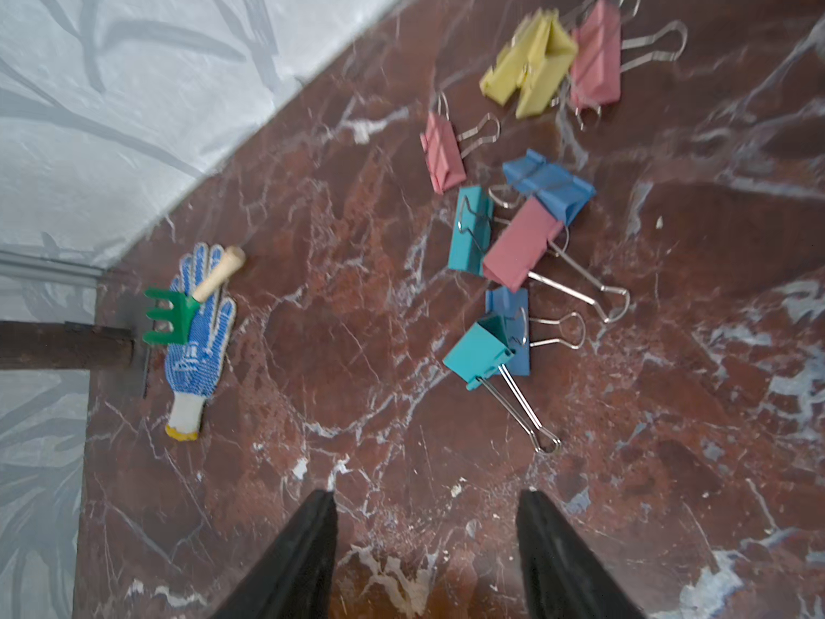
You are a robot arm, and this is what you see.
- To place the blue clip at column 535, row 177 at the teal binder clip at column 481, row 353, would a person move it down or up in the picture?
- down
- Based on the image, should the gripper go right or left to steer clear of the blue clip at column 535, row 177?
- left
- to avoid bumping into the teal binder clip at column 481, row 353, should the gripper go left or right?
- left
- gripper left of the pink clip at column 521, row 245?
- yes
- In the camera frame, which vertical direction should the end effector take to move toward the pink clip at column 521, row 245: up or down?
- up
